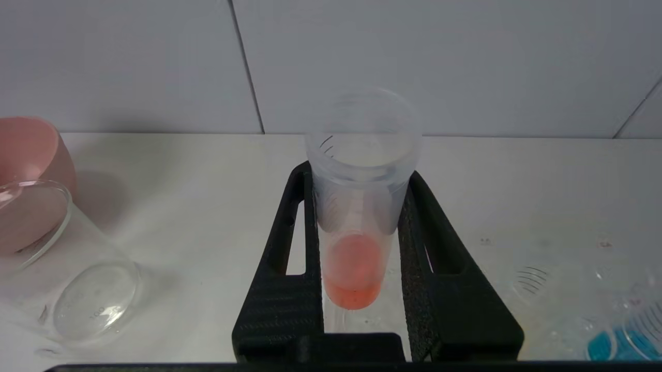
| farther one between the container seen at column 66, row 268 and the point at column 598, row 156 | The point at column 598, row 156 |
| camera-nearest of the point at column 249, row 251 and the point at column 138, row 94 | The point at column 249, row 251 |
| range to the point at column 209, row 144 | 15.7 inches |
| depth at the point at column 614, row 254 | 11.0 inches |
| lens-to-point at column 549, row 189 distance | 12.9 inches |
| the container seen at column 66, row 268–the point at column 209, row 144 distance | 7.3 inches |
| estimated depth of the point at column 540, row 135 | 14.7 inches |
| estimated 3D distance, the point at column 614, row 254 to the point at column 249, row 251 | 12.4 inches |
